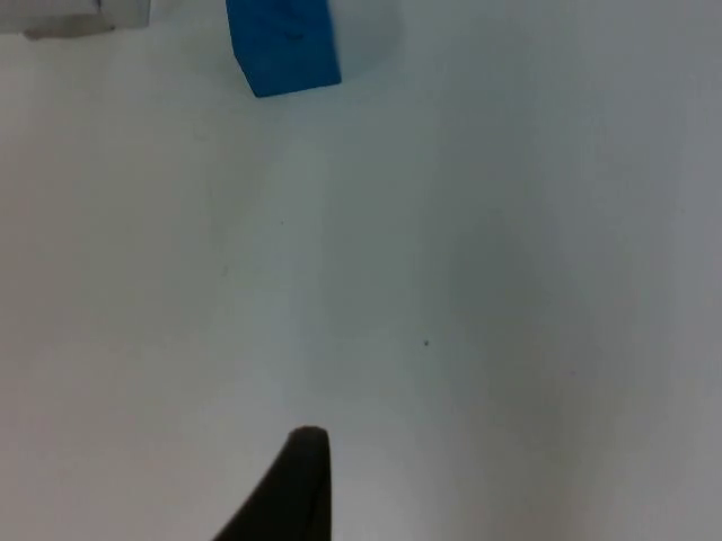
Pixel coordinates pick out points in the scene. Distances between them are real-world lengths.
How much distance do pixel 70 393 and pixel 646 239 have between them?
1.010 feet

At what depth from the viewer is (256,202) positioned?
0.374 m

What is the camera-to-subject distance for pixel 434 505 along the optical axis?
1.103ft

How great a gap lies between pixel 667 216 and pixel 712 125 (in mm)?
56

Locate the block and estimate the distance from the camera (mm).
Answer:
[283,46], 341 mm

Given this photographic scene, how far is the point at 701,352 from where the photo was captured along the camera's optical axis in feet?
1.122

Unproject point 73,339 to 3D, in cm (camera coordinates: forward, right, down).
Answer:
(36.5, -15.1, 2.6)

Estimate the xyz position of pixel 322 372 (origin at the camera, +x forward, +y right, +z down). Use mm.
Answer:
(353, -19, 42)

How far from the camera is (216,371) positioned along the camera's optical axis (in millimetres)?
357

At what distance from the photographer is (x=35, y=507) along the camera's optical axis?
1.146 ft

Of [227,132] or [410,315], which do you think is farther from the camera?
[227,132]

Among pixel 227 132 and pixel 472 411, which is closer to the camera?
pixel 472 411

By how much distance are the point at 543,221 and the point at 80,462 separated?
10.55 inches

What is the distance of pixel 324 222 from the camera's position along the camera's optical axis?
36.9cm

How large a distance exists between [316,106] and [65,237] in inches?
6.08

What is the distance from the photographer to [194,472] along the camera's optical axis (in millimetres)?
347

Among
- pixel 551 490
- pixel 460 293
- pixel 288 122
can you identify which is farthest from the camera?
pixel 288 122

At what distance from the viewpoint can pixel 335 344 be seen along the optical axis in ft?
1.165
